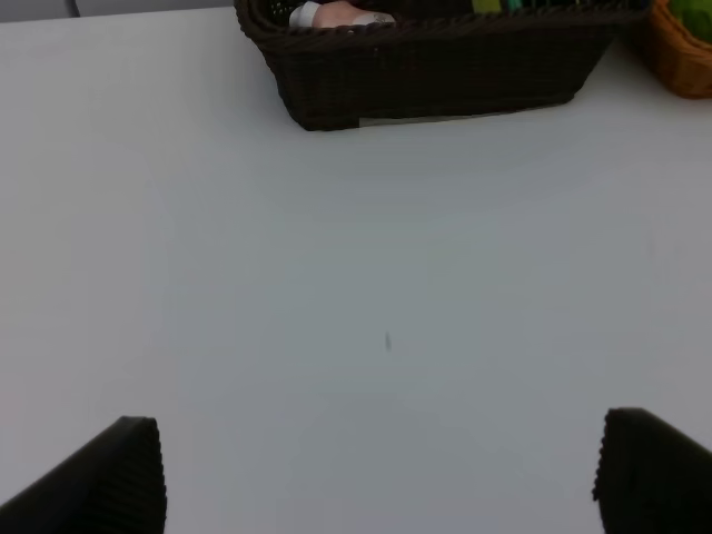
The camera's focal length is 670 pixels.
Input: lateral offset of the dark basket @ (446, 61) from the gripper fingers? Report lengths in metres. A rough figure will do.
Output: 0.06 m to the right.
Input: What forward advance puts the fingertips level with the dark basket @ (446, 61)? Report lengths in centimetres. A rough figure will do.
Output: 39 cm.
